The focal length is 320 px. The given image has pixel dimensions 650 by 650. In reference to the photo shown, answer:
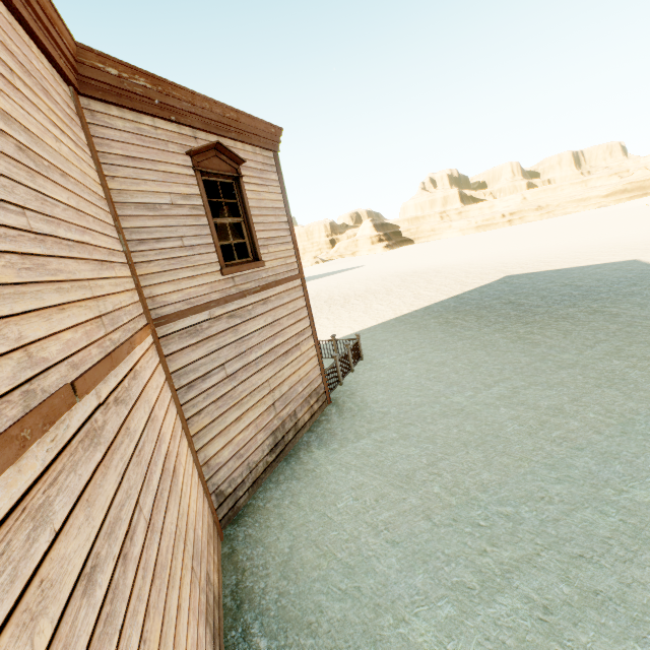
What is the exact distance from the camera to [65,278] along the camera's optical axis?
93.4 inches

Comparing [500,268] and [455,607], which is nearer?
[455,607]

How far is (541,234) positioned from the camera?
46312mm

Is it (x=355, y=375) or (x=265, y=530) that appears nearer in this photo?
(x=265, y=530)

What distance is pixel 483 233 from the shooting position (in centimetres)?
7994

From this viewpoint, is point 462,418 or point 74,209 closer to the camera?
point 74,209

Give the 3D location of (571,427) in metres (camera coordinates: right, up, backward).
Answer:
(4.73, -1.96, -6.24)

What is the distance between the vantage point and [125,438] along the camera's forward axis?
2.65 meters

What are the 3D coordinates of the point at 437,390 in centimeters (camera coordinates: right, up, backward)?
(299, -175, -866)

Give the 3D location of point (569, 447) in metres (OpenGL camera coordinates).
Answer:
(4.32, -2.16, -5.74)

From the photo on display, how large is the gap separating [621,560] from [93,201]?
7316 mm

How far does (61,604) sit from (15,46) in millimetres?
3936

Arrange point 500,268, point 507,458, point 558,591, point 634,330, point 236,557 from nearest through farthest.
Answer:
point 558,591, point 236,557, point 507,458, point 634,330, point 500,268

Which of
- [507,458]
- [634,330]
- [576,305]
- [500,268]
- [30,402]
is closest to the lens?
[30,402]

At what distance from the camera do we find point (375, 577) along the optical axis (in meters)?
4.23

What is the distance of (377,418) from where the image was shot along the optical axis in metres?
7.90

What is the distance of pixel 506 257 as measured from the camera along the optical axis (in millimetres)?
30562

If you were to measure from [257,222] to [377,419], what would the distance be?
209 inches

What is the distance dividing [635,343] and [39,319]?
12.4 meters

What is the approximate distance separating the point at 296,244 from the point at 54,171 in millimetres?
5711

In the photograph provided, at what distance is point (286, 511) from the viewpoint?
5.62 meters

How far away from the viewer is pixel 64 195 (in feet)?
9.14

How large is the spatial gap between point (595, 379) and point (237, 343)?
27.0ft
